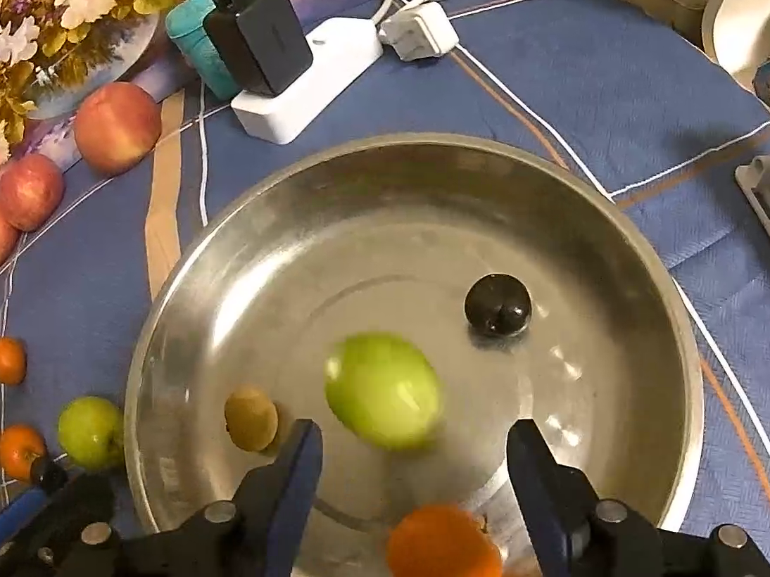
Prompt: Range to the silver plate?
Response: 20.7 centimetres

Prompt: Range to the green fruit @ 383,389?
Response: 14.6 centimetres

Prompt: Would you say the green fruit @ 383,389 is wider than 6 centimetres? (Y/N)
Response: N

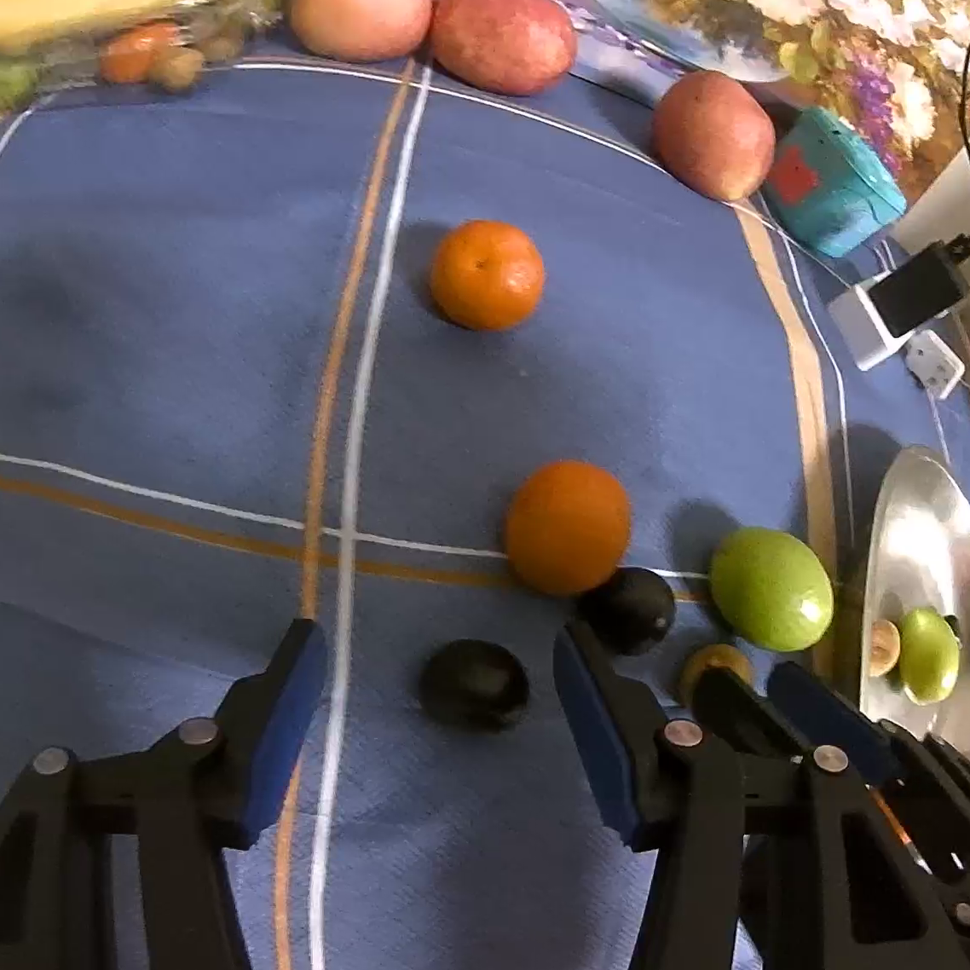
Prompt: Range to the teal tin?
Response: 21.8 centimetres

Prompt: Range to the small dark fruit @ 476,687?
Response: 11.7 centimetres

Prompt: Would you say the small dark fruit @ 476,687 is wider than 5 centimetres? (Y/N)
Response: N

